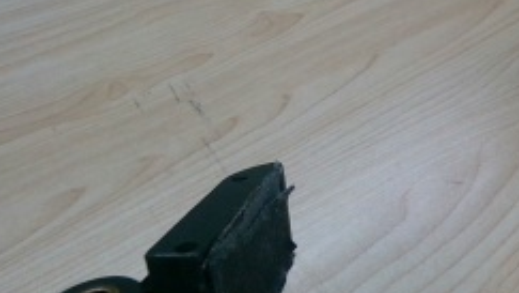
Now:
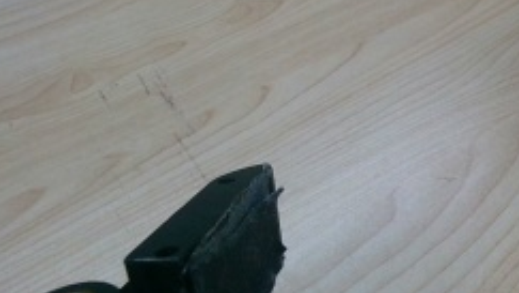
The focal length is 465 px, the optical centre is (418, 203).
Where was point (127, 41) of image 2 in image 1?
[158, 53]
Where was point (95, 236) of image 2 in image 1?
[130, 231]
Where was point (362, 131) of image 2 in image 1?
[376, 137]
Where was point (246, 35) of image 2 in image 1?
[268, 47]
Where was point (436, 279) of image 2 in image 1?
[445, 274]
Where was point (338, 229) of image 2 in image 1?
[354, 228]
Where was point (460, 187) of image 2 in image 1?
[468, 189]
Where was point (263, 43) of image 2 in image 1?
[284, 55]
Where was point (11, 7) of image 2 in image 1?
[54, 21]
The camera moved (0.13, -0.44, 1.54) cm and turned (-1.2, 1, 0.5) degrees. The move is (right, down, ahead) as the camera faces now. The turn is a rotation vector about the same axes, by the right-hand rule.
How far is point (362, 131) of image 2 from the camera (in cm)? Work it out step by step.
In image 1: (376, 137)
Lens distortion: small
With the camera's turn undone = (376, 137) rotated by (1.2, -1, -0.5) degrees = (367, 127)
Parallax in x = 367 - 362 = 5 px, too small to triangulate
Depth: about 24.7 cm
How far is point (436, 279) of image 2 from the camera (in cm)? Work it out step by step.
In image 1: (445, 274)
Lens distortion: small
With the camera's turn undone = (445, 274) rotated by (1.2, -1, -0.5) degrees = (437, 264)
Parallax in y = 264 - 279 = -15 px
Pixels from centre = 264 - 203 = 61 px
Depth = (focal length * move down - pixels from centre * move ahead) / parallax = (465 * (-0.44) - 61 * 1.54) / (-15) = (-204.6 - 93.94) / (-15) = -298.54 / (-15) = 19.9 cm
